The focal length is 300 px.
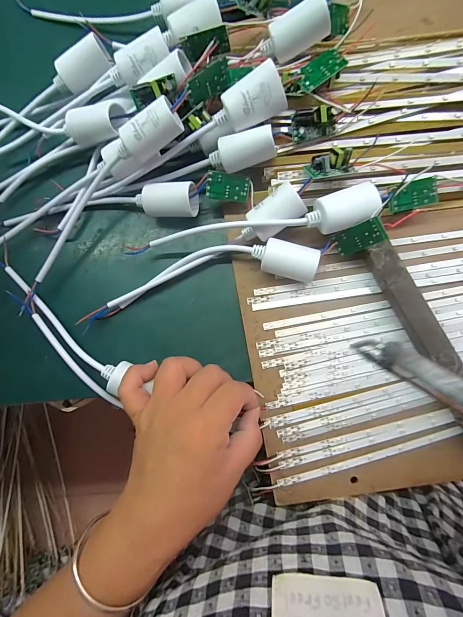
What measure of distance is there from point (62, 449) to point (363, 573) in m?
1.12

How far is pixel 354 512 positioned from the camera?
22.9 cm

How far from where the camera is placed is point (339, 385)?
0.819ft

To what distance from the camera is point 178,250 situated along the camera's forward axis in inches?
10.97

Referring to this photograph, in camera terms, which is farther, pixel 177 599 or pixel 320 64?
pixel 320 64

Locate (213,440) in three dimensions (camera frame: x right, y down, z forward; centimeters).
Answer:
(-1.2, 8.6, 19.4)

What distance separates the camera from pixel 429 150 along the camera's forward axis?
244 millimetres

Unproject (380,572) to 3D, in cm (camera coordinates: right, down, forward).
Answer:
(8.4, 15.0, 17.0)

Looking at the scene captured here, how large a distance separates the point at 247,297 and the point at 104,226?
0.15m

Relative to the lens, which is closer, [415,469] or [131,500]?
[131,500]

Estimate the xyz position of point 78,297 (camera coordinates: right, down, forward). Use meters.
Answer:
(-0.141, -0.011, 0.276)

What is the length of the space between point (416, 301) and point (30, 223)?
34.2 cm

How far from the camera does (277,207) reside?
0.769 feet

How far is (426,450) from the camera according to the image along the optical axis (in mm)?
241

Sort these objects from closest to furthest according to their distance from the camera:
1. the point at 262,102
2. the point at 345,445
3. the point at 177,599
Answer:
the point at 177,599, the point at 262,102, the point at 345,445

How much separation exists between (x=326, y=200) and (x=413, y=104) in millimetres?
109

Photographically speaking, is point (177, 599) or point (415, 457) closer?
point (177, 599)

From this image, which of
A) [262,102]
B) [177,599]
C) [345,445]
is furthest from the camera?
[345,445]

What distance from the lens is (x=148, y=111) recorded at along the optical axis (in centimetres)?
21.6

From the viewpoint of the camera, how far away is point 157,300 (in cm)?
27.4

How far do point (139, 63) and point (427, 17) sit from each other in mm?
269

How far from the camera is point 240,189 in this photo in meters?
0.26

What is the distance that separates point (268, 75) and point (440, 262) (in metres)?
0.20
